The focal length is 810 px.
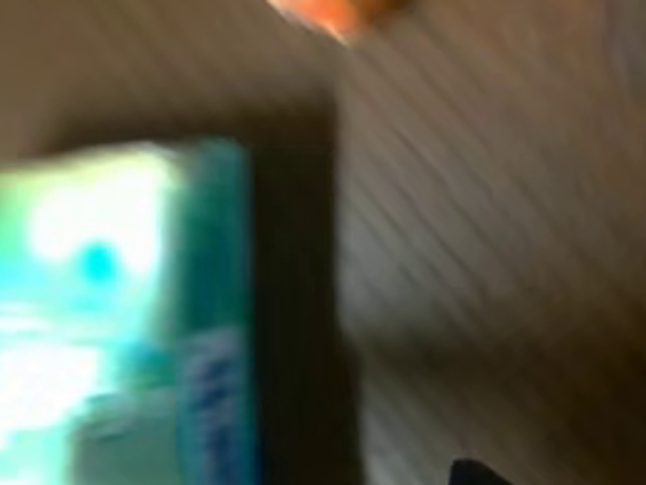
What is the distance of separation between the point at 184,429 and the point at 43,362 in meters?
0.021

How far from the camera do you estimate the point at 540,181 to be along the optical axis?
0.379 feet

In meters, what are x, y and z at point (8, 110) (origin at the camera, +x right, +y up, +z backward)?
(-0.059, 0.025, -0.145)

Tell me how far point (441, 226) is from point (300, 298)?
24mm

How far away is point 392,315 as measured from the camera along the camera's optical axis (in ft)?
0.403

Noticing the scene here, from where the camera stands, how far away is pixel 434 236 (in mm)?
120

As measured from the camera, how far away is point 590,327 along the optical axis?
0.375ft

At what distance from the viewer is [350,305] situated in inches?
4.90

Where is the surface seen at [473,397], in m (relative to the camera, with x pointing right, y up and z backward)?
(0.021, -0.022, -0.119)

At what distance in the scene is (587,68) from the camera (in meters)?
0.113

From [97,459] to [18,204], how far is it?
37 mm

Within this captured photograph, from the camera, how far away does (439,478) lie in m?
0.121

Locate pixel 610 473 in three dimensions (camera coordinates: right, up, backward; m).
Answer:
(0.037, -0.031, -0.114)

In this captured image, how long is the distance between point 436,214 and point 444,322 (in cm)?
1.6

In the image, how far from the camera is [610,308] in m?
0.113

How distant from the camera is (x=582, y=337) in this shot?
0.376 ft

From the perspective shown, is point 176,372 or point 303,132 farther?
point 303,132

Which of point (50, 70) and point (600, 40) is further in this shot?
point (50, 70)

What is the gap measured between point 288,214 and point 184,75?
0.030m
